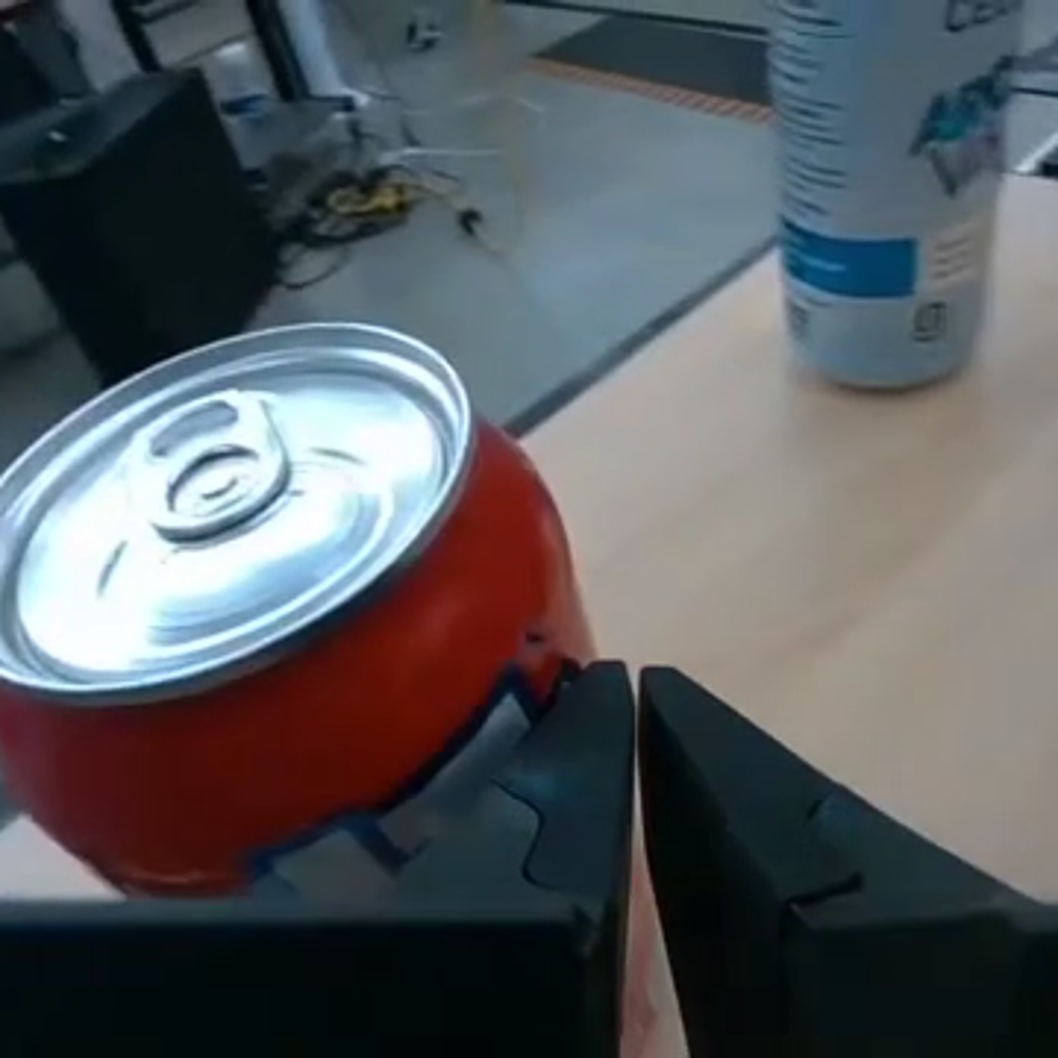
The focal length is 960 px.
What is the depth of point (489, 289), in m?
2.354
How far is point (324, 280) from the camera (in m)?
2.565
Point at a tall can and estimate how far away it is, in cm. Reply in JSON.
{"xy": [886, 69], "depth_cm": 20.9}
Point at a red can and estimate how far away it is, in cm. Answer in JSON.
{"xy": [265, 612], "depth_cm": 9.6}
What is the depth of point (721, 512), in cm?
25.3
